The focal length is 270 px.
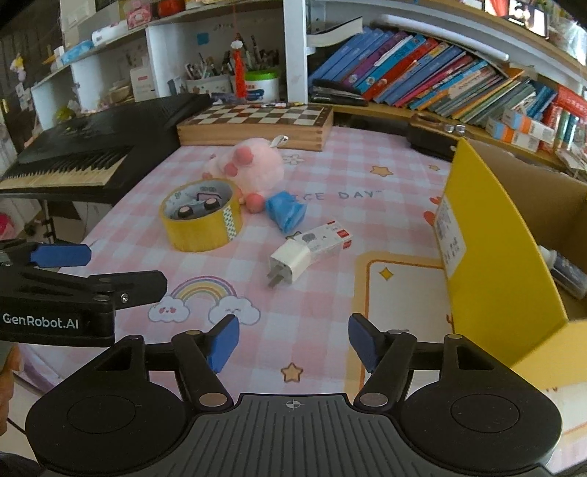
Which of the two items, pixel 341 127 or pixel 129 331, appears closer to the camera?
pixel 129 331

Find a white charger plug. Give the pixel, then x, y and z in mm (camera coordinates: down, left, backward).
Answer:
[305, 255], at (1, -9, -242)

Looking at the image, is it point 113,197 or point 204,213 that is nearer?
point 204,213

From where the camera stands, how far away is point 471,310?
0.18 metres

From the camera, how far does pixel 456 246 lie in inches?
9.00

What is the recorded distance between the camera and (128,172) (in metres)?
0.40

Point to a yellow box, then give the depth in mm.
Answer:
(488, 279), 163 mm

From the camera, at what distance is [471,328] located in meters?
0.17

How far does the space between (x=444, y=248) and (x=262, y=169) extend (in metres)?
0.22

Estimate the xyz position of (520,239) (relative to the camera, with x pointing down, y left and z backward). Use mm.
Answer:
(-9, -139, -127)

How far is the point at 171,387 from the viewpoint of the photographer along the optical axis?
6.68 inches

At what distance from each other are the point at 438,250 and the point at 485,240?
10.3 cm

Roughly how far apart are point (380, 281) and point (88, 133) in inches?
31.47

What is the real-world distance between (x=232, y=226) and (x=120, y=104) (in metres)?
0.86

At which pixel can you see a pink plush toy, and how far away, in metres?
(253, 167), 0.292 metres

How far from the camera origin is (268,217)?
1.037ft

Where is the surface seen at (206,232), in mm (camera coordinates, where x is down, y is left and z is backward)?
(-22, 89, -265)

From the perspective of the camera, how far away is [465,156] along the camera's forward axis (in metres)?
0.21

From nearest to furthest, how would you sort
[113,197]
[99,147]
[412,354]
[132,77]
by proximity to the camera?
[412,354] < [113,197] < [99,147] < [132,77]

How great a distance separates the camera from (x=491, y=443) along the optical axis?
3.5 cm
